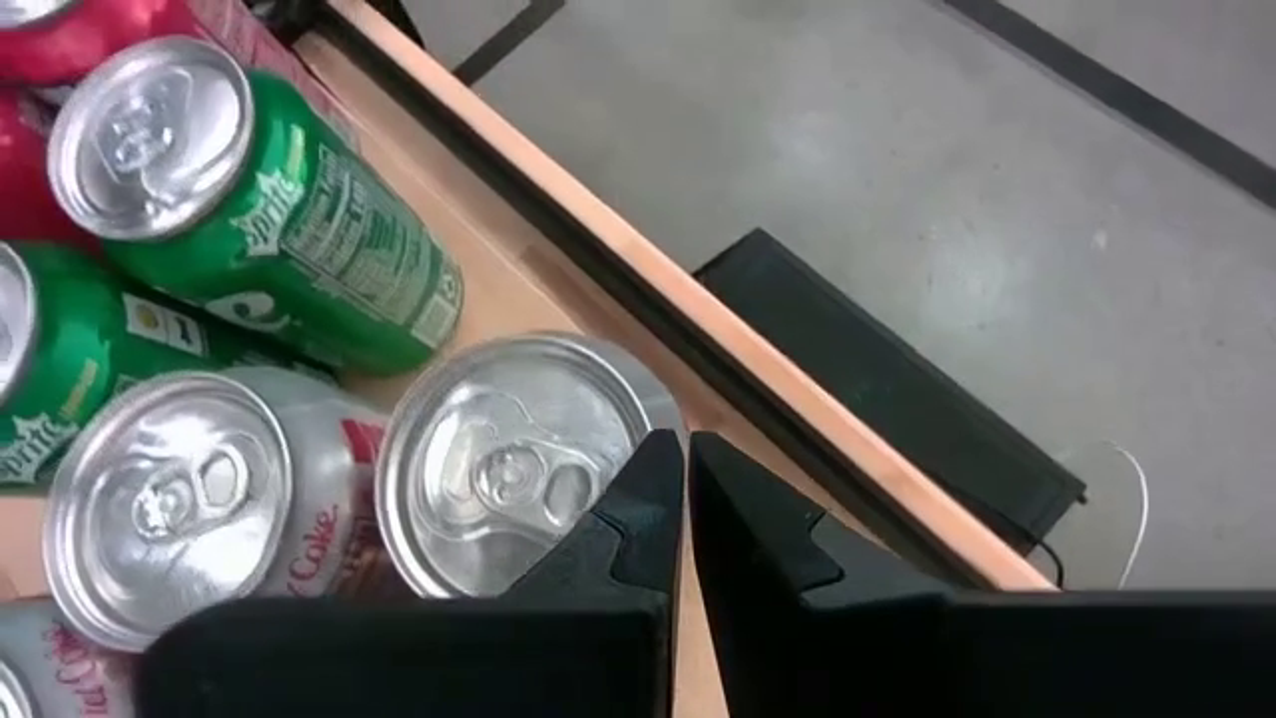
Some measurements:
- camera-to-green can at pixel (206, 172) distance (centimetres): 15
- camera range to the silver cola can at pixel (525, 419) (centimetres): 12
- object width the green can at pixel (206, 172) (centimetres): 6
